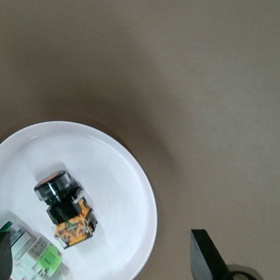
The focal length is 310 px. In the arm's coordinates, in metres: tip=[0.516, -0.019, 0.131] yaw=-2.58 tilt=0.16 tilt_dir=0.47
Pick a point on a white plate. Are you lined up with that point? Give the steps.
White plate: pixel (119, 178)
Going straight down, the gripper lands at: (130, 172)
Error right in the image ≈ -0.011 m
Error up in the image ≈ -0.006 m
Image right, in the arm's axes = (cos(yaw), sin(yaw)) = (cos(-2.58), sin(-2.58)) = (-0.846, -0.533)
Image up, in the arm's axes = (-sin(yaw), cos(yaw)) = (0.533, -0.846)
Move = error right × image right + error up × image up = -0.011 × (-0.846, -0.533) + (-0.006) × (0.533, -0.846) = (0.006, 0.011) m
Goal = tip + move = (0.516, -0.019) + (0.006, 0.011) = (0.522, -0.008) m
Distance to move = √(0.006² + 0.011²) = 0.013 m
Lined up (within 0.02 m)? 0.013 < 0.02, so yes
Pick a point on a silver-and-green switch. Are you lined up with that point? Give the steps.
Silver-and-green switch: pixel (36, 262)
Going straight down, the gripper lands at: (130, 172)
Error right in the image ≈ -0.089 m
Error up in the image ≈ -0.086 m
Image right, in the arm's axes = (cos(yaw), sin(yaw)) = (cos(-2.58), sin(-2.58)) = (-0.846, -0.533)
Image up, in the arm's axes = (-sin(yaw), cos(yaw)) = (0.533, -0.846)
Move = error right × image right + error up × image up = -0.089 × (-0.846, -0.533) + (-0.086) × (0.533, -0.846) = (0.029, 0.120) m
Goal = tip + move = (0.516, -0.019) + (0.029, 0.120) = (0.545, 0.101) m
Distance to move = √(0.029² + 0.120²) = 0.123 m
Lined up (within 0.02 m)? 0.123 ≥ 0.02, so no
